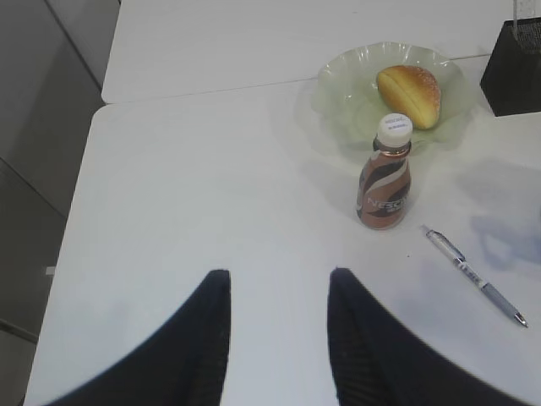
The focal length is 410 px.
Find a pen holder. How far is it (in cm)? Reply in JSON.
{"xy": [516, 68], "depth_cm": 53.7}
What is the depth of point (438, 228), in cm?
50.9
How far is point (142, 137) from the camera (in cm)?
65.6
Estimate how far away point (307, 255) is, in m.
0.508
